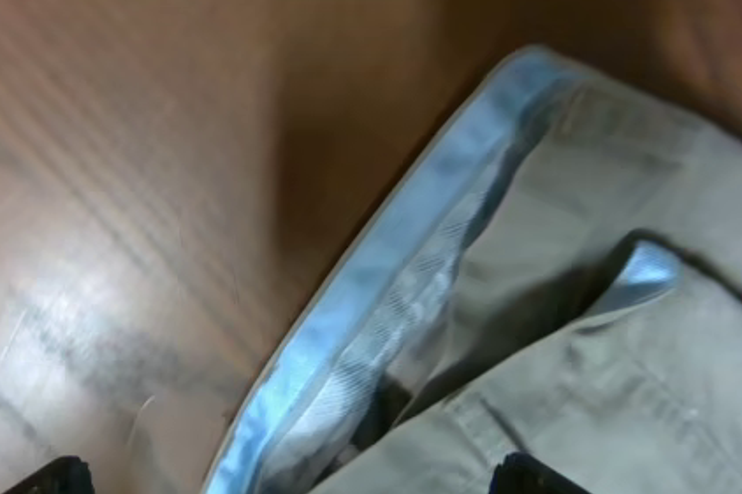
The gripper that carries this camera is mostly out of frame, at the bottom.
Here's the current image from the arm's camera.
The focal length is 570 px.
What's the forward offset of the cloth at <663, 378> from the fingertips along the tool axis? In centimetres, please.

10.2

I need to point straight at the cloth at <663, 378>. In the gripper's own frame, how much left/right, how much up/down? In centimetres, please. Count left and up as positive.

[-13.6, -5.0]

